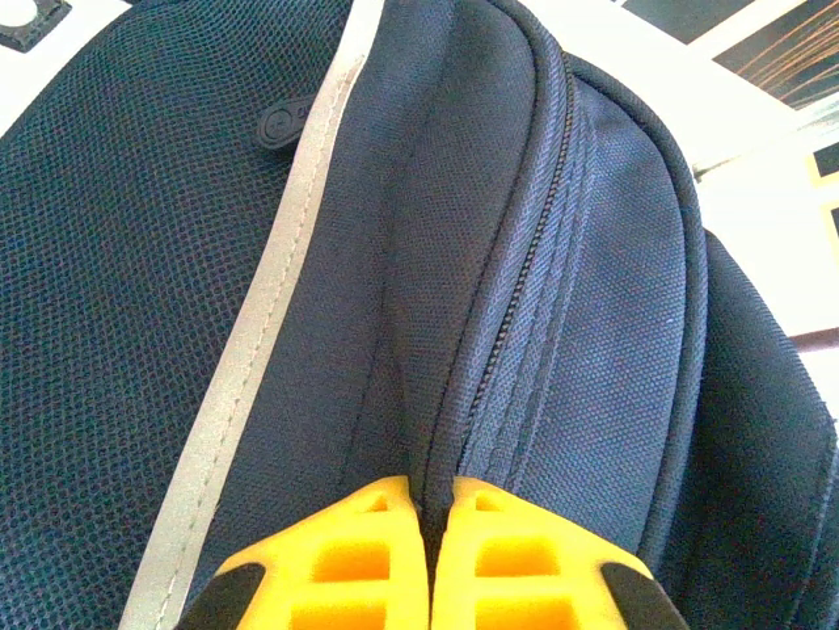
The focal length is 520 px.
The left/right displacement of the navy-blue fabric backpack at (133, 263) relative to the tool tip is seventy millimetres left.
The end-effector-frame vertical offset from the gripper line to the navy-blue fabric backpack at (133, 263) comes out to twenty-nine millimetres up.
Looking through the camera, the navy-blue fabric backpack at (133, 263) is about one hundred twenty-four millimetres away.
